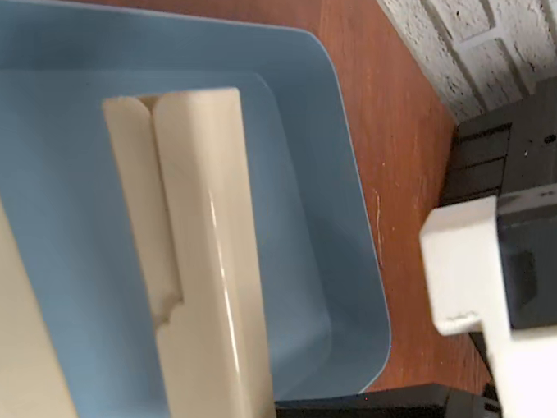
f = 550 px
Which is farther away in this picture, the shallow light blue tray located at (313, 103) or pixel (90, 332)?
The shallow light blue tray located at (313, 103)
Taking 1m as the threshold, is pixel (518, 71) beyond it from the camera?
No
Compute the depth of pixel (521, 140) in camera coordinates.
Approximately 0.522m
Can you tell how far pixel (324, 226) is from the camera?
Approximately 0.360m
